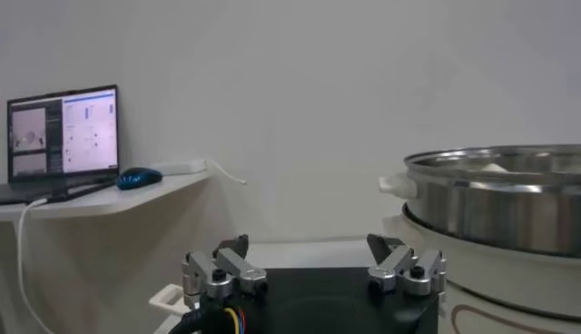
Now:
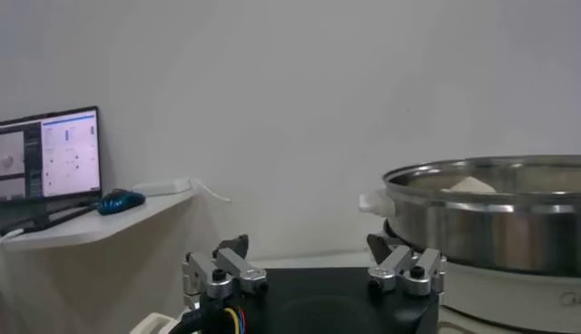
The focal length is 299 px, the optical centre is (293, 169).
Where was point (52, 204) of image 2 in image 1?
[71, 179]
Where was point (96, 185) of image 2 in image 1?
[114, 163]
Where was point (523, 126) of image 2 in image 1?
[547, 116]
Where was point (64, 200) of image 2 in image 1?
[83, 176]
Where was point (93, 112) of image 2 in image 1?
[113, 91]
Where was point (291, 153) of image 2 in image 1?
[307, 137]
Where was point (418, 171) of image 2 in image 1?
[440, 157]
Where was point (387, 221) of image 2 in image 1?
[406, 205]
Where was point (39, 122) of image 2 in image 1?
[60, 100]
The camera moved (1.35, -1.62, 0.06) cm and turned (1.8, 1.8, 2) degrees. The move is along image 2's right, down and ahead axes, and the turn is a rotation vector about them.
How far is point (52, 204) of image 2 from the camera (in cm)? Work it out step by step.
Match in image 1: (71, 179)
Lens distortion: small
With the camera's turn undone = (71, 179) rotated by (-1.8, -1.8, -2) degrees = (56, 197)
Shift in y = 197 − 204 = -7 px, too small to triangulate
Depth by eye ≈ 71.8 cm
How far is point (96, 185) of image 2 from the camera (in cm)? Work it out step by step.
Match in image 1: (114, 163)
Lens distortion: small
With the camera's turn undone = (114, 163) rotated by (-1.8, -1.8, -2) degrees = (101, 179)
Shift in y = 179 − 185 = -6 px, too small to triangulate
Depth by eye ≈ 73.5 cm
